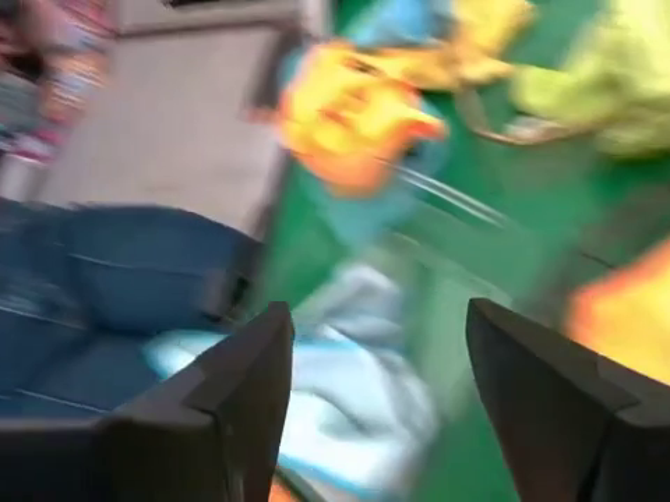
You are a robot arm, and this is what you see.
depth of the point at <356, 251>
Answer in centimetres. The camera is 43.3 centimetres from the point at <356, 251>.
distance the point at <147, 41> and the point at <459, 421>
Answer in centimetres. Somewhere around 237.5 centimetres.
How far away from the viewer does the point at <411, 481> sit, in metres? Roughly 0.343 metres from the viewpoint.
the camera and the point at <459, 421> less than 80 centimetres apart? Yep
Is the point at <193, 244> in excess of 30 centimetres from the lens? Yep
